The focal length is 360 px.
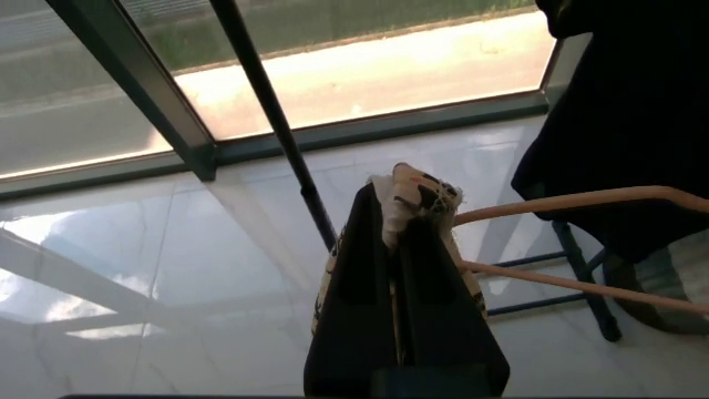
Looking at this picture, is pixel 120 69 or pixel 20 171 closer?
pixel 120 69

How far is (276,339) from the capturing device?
1130mm

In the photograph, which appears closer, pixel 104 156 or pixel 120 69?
pixel 120 69

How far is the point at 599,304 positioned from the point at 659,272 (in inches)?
9.58

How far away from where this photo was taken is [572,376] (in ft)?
3.357

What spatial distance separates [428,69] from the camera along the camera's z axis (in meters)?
1.329

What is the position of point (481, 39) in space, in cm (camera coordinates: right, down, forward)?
(45.0, -56.0, 124.0)

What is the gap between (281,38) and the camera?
1167mm

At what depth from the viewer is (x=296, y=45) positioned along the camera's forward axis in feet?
3.929

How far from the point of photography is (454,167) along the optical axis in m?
1.376

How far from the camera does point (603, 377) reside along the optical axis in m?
1.015

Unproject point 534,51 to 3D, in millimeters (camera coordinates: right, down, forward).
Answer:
(668, -547, 1305)

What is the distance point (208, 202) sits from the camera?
143.5cm

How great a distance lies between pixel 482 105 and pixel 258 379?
4.151ft

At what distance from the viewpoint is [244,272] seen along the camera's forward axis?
1265 mm

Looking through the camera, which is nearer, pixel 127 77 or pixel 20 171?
pixel 127 77

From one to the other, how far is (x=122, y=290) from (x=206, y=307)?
1.111 ft

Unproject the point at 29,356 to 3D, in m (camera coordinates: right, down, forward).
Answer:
(-1.060, 0.510, 1.189)

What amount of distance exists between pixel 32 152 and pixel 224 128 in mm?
827

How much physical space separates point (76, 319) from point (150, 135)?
0.730 metres

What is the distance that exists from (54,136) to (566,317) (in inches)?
78.16
